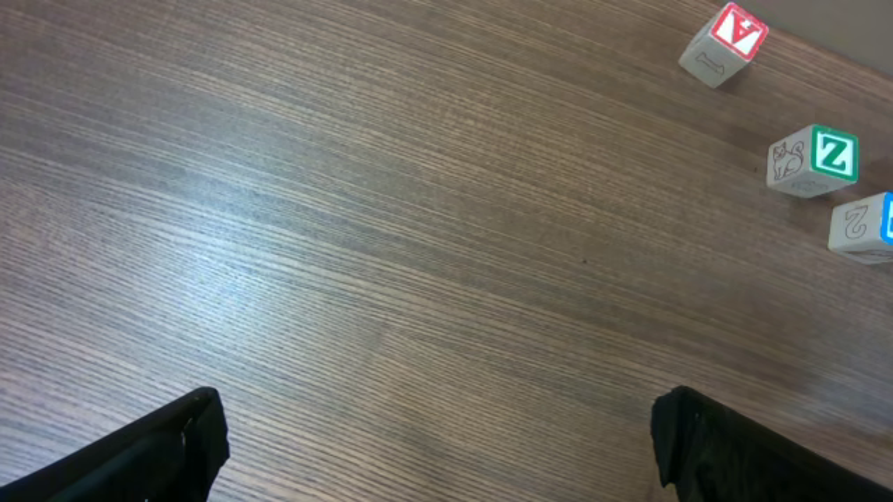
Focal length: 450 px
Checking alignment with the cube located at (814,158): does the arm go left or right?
right
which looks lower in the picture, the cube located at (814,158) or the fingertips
the fingertips
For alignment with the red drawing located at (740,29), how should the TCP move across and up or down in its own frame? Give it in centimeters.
right by 17.3, up by 7.4
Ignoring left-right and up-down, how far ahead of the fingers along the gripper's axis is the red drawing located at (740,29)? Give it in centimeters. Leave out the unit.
22.5
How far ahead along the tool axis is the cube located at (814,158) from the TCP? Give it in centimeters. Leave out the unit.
18.0
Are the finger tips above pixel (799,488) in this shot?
yes
